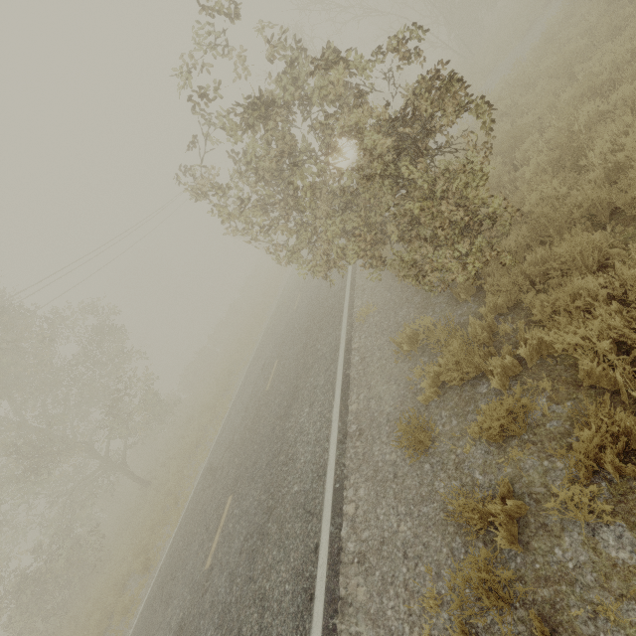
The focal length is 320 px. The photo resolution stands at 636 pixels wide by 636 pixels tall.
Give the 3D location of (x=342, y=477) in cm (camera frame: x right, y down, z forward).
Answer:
(41, 271, 540)

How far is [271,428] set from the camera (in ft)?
27.7

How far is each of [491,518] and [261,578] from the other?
410 cm

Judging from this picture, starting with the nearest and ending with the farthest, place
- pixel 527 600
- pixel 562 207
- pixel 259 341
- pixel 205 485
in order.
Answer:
1. pixel 527 600
2. pixel 562 207
3. pixel 205 485
4. pixel 259 341

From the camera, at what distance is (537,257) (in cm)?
488

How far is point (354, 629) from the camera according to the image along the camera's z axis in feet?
12.1

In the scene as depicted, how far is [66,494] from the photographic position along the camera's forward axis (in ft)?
52.7

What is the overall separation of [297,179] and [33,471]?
13.7 meters

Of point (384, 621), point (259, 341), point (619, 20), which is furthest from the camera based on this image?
point (259, 341)

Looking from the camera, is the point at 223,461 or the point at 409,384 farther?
the point at 223,461

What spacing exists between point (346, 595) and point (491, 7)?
30330 mm

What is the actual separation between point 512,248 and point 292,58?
16.7 ft

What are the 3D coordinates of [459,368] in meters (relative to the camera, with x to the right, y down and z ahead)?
(1.88, 0.67, 4.21)

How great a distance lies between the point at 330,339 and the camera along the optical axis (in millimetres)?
9297

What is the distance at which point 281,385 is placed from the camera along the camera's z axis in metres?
9.91

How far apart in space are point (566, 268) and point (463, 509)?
3798mm

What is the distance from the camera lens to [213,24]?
484 centimetres

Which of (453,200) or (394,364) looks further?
(394,364)

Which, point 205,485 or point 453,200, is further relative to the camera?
point 205,485

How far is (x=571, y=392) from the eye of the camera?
3.55 metres

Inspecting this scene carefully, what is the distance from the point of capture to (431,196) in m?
4.70

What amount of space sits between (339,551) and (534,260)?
520 centimetres

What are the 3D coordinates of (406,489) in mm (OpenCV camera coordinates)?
(1212, 2335, 4332)
